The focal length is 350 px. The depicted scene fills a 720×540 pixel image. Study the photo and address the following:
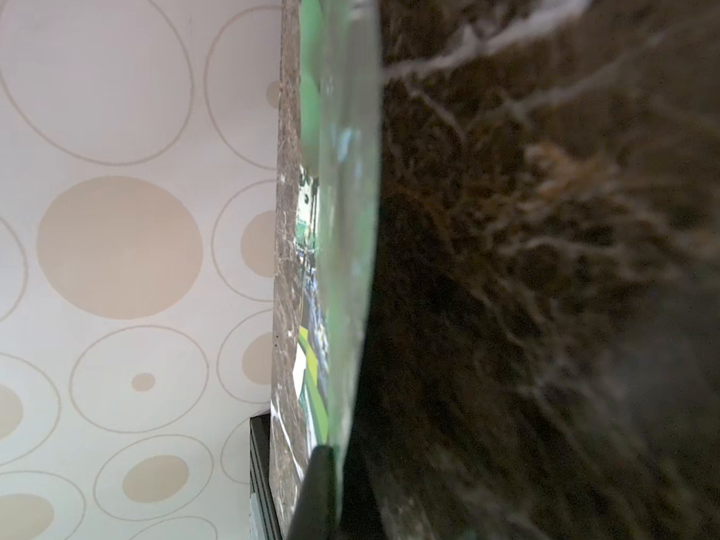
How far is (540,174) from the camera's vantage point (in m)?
0.057

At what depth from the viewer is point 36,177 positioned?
21.0 centimetres

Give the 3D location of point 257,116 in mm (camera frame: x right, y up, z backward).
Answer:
(-78, 108, -257)

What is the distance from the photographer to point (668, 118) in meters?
0.043

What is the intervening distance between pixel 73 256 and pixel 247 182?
0.431 feet

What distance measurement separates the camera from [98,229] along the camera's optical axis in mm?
236

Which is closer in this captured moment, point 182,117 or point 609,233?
point 609,233

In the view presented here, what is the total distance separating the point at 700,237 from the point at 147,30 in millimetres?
275

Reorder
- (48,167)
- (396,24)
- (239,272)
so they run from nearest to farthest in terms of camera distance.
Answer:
(396,24), (48,167), (239,272)

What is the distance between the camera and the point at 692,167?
4.2 cm

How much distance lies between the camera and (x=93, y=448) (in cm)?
29.6

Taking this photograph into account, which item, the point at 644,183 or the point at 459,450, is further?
the point at 459,450

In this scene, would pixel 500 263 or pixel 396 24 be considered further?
pixel 396 24

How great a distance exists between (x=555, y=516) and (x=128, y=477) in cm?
39.0

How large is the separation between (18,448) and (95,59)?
28.3 cm

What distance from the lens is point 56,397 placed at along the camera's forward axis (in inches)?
10.47

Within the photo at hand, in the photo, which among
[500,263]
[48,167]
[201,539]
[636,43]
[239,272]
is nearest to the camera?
[636,43]

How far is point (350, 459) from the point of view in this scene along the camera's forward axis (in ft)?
0.276

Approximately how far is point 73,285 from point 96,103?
4.74 inches

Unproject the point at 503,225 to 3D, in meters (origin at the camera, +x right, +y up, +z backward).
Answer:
(0.025, 0.007, -0.065)

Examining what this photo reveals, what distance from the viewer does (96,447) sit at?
0.297 meters

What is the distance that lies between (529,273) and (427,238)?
1.05 inches

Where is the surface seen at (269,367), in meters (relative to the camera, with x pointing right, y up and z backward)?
(-0.091, -0.090, -0.348)
